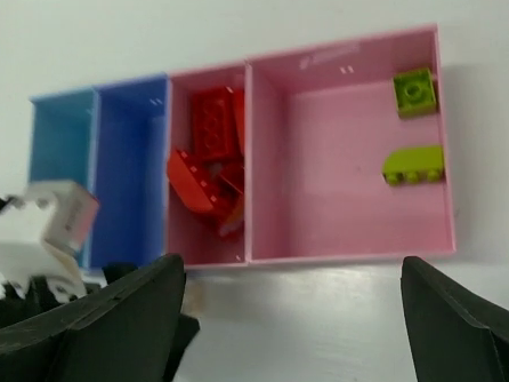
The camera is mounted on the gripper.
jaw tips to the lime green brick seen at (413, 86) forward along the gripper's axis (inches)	9
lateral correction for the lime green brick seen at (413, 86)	right
